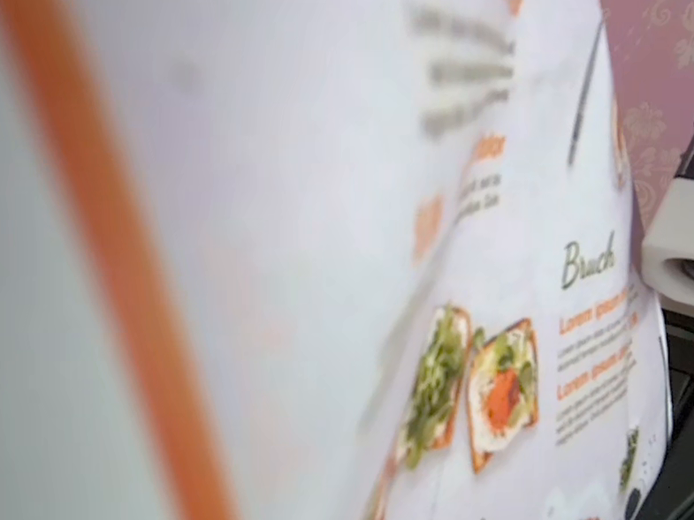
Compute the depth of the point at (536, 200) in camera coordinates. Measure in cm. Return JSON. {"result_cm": 12.1}
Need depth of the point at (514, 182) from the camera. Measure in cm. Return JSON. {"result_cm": 11.2}
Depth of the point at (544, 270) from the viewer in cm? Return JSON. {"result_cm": 12.9}
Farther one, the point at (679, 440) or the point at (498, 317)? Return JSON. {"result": "point at (679, 440)"}
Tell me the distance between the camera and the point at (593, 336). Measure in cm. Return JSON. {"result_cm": 14.7}
